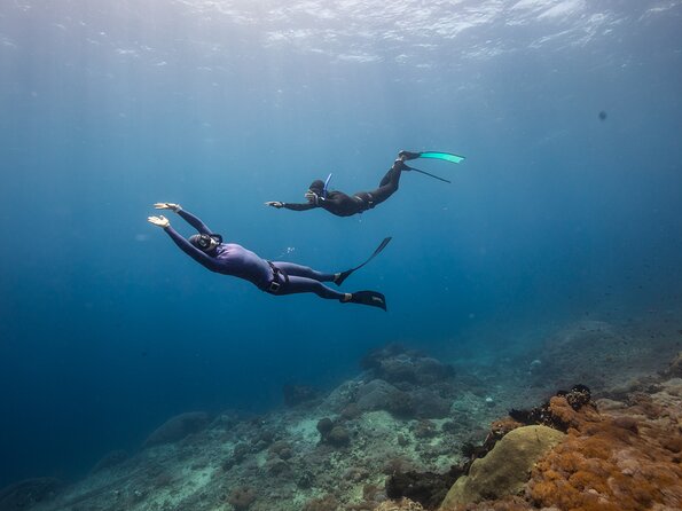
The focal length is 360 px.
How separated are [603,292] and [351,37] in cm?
3905

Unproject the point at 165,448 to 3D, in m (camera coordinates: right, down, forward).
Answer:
(-9.87, 10.85, 19.74)

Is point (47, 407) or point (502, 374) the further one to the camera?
point (47, 407)

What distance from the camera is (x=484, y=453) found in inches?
209

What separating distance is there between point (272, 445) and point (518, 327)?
30617 mm

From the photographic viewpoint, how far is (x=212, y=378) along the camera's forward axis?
180 ft

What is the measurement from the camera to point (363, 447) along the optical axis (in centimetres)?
1155

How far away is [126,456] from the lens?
2227 centimetres

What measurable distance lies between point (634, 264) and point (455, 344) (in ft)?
167

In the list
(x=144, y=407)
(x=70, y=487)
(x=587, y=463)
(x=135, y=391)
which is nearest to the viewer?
(x=587, y=463)

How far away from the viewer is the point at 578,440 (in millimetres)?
4231

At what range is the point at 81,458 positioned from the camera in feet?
96.6

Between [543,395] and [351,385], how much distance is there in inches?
342

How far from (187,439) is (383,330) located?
3930 cm

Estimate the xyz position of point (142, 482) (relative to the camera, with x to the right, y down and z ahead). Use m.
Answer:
(-8.37, 9.59, 14.77)

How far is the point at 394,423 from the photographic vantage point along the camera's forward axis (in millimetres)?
12798

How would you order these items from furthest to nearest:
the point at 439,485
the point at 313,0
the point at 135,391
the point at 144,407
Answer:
the point at 135,391 > the point at 144,407 > the point at 313,0 > the point at 439,485

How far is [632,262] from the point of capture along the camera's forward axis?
67.8 meters

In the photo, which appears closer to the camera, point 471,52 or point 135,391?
point 471,52

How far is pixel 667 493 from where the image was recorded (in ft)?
10.4

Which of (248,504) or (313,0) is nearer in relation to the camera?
(248,504)

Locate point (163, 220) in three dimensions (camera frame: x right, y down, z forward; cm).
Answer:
(-302, -58, 596)

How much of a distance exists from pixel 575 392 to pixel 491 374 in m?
16.2
